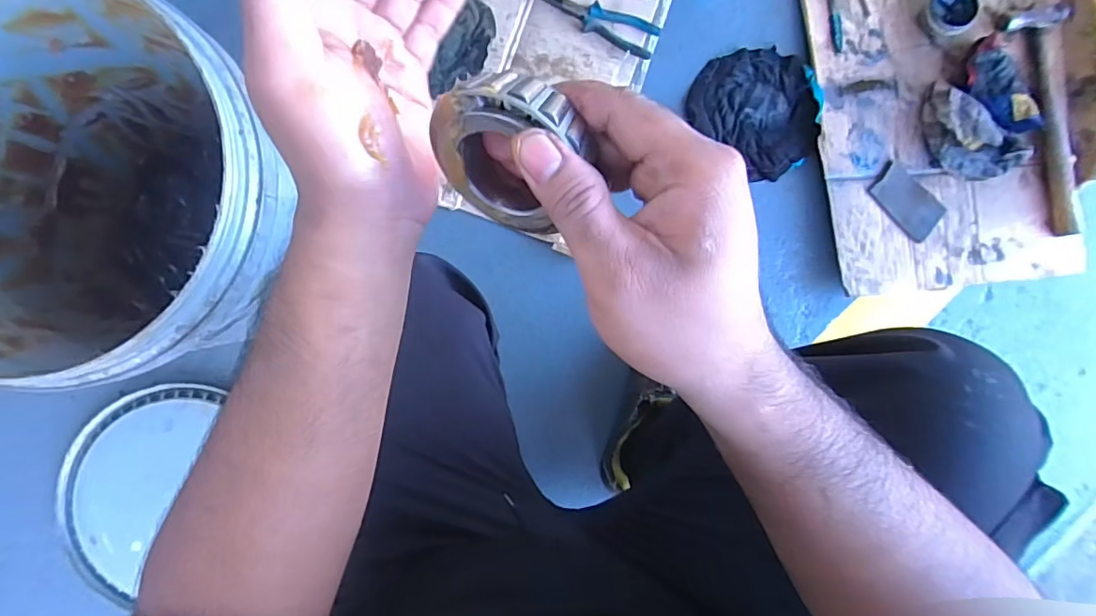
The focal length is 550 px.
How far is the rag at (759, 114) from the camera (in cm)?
79.5
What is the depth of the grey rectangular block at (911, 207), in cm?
81.1
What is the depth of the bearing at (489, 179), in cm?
22.2
